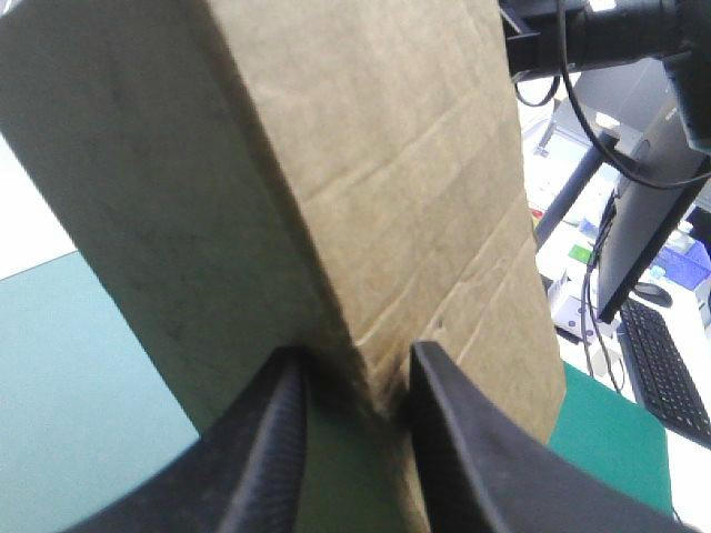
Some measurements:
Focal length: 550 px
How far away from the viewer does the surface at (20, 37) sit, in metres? It's roughly 0.106 metres from the lens.
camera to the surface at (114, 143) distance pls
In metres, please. Roughly 0.107 metres.
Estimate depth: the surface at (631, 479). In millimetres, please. Roughly 690 millimetres from the viewpoint.
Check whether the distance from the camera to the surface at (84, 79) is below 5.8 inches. Yep.
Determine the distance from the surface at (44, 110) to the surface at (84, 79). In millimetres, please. It comes to 19 millimetres.
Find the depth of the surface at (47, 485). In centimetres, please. I'd say 42.9 centimetres.
